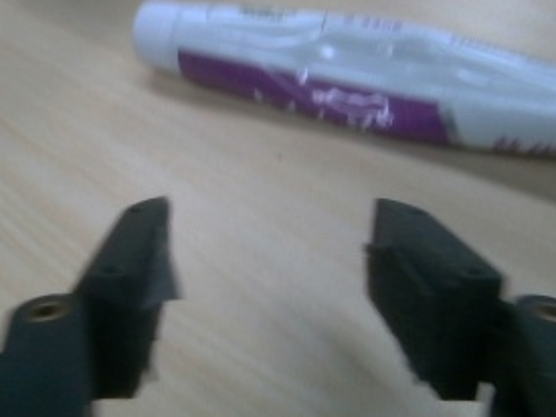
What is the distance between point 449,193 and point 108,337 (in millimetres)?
125

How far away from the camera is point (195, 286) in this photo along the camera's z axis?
0.14 meters

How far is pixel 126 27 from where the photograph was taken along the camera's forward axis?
209 millimetres

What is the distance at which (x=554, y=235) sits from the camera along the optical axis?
0.15 m

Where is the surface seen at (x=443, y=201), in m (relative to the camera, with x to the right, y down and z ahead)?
(0.055, -0.002, 0.154)

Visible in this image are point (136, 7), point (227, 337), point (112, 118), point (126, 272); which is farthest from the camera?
point (136, 7)

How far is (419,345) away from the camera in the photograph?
0.265ft

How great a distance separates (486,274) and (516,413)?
2.0 centimetres

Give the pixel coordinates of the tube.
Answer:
[399, 84]

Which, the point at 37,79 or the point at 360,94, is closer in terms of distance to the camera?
the point at 360,94

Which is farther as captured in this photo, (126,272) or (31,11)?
(31,11)

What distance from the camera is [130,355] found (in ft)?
0.23

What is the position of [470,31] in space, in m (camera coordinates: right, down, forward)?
(0.082, -0.076, 0.196)

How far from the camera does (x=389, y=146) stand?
166mm

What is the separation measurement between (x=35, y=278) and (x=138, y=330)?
9.7 cm

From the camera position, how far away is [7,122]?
180 millimetres

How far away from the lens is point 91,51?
0.659 ft

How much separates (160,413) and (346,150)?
10.8cm
